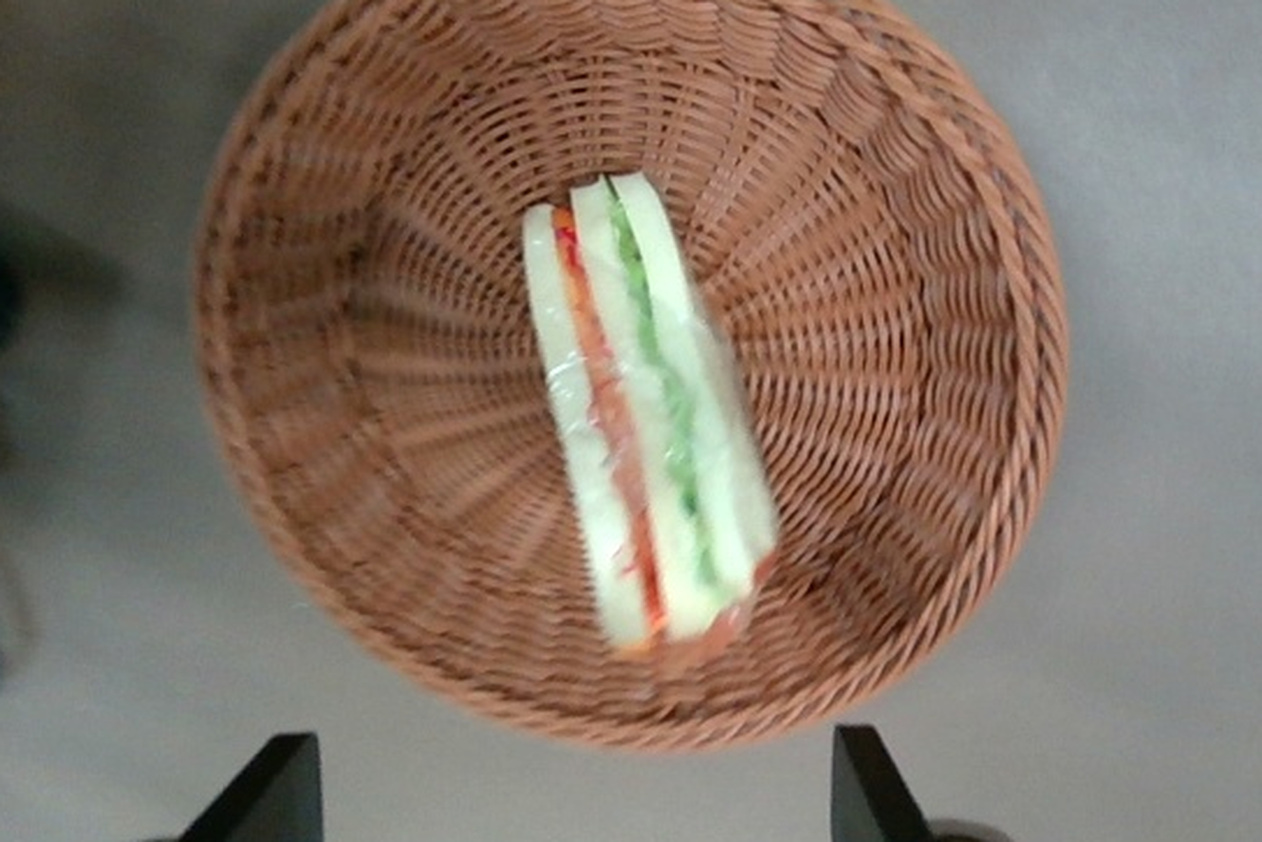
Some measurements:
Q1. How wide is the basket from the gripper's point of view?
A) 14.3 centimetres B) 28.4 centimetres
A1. B

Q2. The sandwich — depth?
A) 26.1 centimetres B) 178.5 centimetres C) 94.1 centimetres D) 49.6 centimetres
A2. A

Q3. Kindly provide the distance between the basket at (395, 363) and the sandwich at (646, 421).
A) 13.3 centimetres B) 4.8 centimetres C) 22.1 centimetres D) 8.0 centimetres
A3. A

